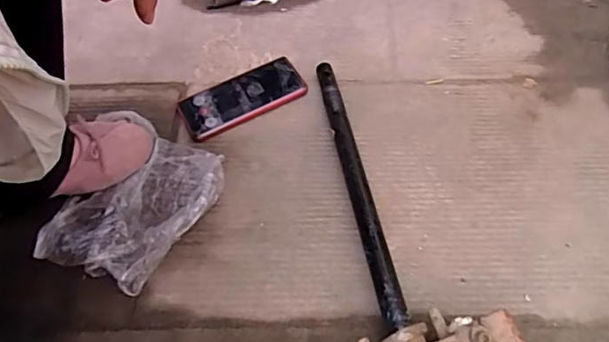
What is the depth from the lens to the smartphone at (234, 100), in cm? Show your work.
Edge pixels: (185, 125), (299, 73)
True size across the view ≈ 16.7 cm
Size in the image = √((299 − 185)² + (125 − 73)²) = 125 px
Focal length ≈ 510 px
Depth = focal length × true size / size in the image = 510 × 16.7 / 125 = 68.1 cm
